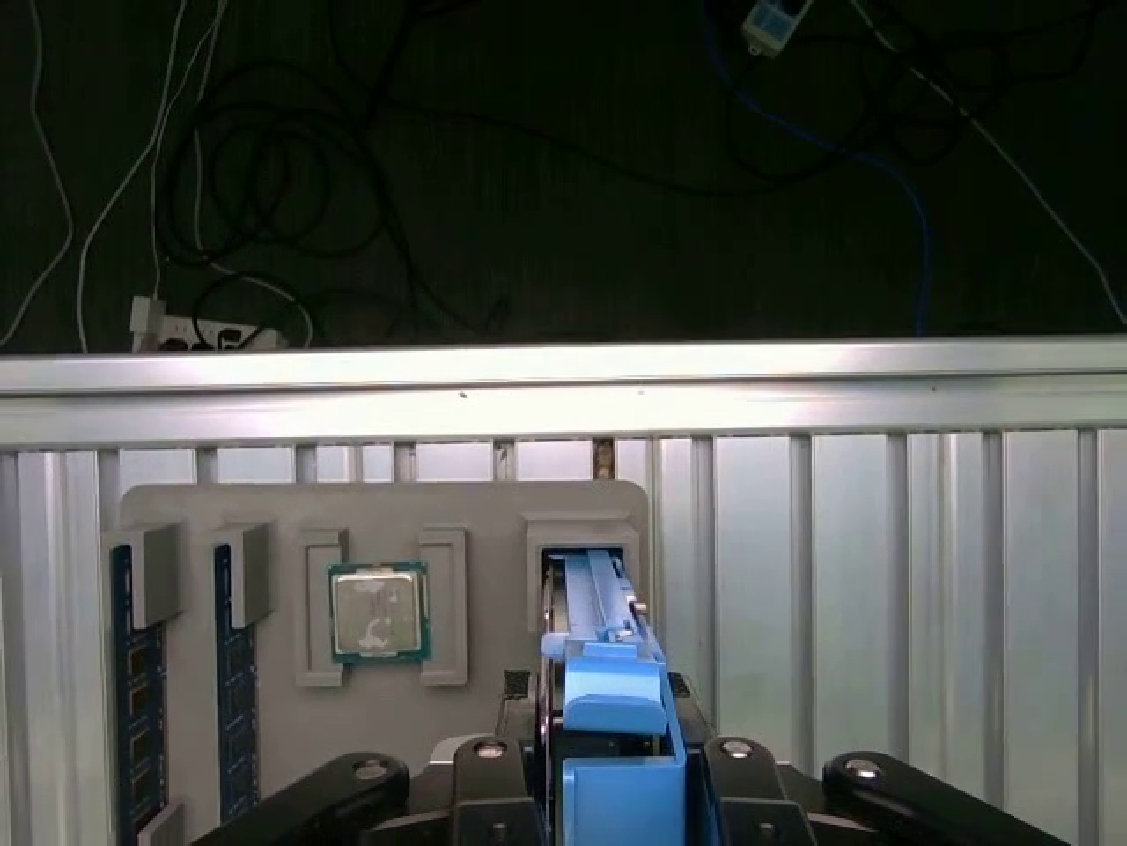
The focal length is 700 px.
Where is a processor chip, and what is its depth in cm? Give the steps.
Position in the image: (377, 600)
Opposite edges: (332, 614), (425, 611)
Size in the image = √((425 - 332)² + (614 - 611)²) = 93 px
Real size ≈ 3.5 cm
Distance = focal length · real size / size in the image = 700 · 3.5 / 93 = 26.3 cm
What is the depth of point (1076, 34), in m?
1.11
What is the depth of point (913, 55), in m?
1.10
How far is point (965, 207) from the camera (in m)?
1.12
